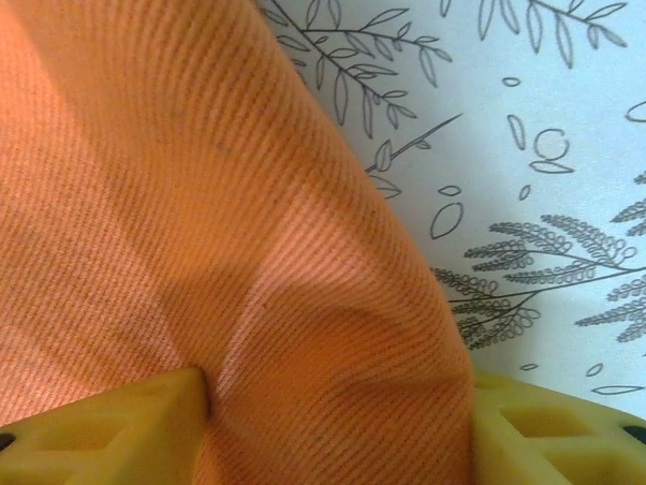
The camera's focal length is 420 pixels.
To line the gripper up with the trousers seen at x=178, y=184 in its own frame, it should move 2.7cm to the left and 4.5cm up.
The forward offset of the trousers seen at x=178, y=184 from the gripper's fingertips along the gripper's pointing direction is 0.8cm.
